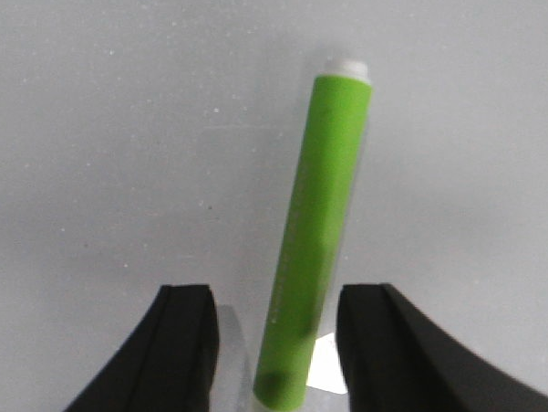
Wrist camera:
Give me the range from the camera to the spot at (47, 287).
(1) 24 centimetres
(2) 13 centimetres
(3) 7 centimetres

(2) 13 centimetres

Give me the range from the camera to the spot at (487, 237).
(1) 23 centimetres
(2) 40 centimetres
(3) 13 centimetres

(3) 13 centimetres

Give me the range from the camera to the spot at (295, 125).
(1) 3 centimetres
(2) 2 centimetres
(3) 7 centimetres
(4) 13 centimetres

(4) 13 centimetres

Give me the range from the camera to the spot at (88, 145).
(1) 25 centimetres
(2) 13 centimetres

(2) 13 centimetres

